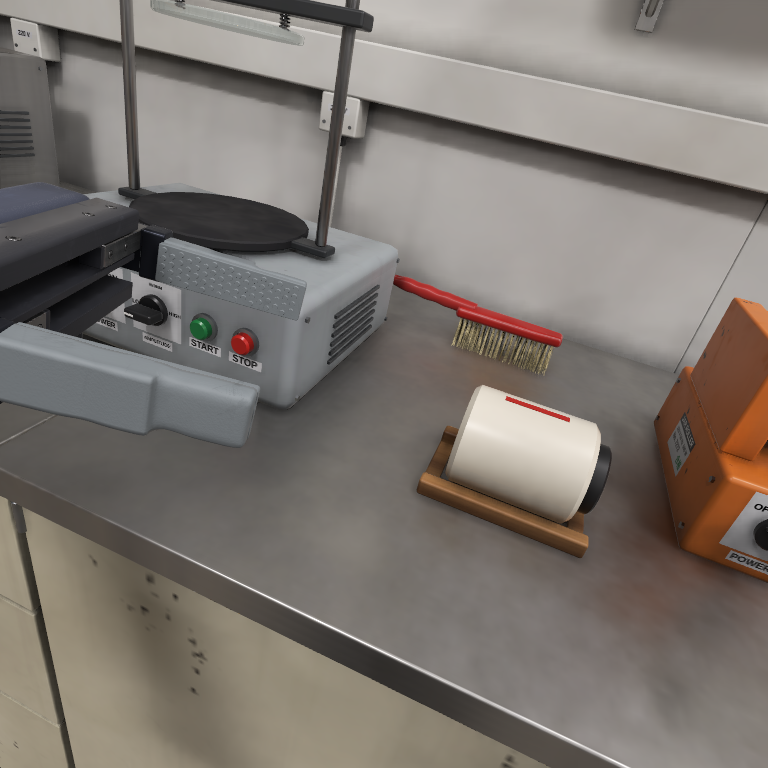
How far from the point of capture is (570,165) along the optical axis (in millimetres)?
823

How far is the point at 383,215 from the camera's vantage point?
3.154ft

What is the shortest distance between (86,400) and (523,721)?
328 mm

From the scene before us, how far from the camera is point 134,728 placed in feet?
1.968

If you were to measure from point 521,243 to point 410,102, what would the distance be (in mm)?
293

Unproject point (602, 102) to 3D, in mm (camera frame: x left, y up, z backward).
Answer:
(-310, 400, -734)

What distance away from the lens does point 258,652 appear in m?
0.443

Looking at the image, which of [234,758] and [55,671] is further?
[55,671]

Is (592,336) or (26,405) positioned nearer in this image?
(26,405)

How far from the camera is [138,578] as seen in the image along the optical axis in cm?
46.1

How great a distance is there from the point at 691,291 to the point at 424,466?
597 millimetres

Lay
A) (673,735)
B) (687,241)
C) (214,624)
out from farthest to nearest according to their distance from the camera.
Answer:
1. (687,241)
2. (214,624)
3. (673,735)

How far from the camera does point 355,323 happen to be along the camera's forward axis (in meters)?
0.668

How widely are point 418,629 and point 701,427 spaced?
0.377 m

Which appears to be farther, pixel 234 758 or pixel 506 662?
pixel 234 758

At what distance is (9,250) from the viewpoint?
16.7 centimetres

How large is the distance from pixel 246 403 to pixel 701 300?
89.0 cm

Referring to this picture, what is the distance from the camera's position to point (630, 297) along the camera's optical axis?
0.873 metres

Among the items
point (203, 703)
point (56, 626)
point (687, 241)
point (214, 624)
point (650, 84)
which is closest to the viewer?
point (214, 624)

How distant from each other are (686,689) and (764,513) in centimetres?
17.7

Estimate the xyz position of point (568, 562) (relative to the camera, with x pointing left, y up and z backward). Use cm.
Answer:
(-16.3, -15.8, -45.7)

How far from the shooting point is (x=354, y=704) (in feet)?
1.396

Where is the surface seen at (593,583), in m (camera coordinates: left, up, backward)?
(-0.179, -0.170, -0.441)
